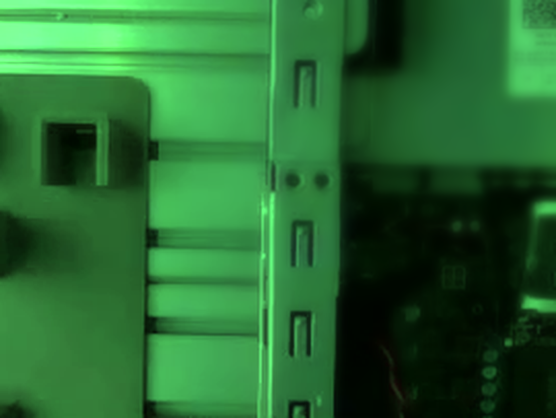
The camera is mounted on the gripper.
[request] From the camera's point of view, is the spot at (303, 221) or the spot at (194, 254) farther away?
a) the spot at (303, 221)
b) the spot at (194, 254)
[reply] b
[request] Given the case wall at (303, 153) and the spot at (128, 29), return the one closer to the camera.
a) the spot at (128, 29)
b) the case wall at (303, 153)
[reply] b
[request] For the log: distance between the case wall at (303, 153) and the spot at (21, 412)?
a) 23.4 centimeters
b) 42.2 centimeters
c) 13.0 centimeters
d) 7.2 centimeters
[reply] a
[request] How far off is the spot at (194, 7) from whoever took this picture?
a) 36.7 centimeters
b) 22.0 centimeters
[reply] a
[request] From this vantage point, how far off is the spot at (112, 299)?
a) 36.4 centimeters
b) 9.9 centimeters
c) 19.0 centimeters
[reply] a
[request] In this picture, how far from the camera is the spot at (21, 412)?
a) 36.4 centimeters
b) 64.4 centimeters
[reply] a
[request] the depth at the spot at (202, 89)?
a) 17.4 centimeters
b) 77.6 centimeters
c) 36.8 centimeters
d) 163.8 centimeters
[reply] c
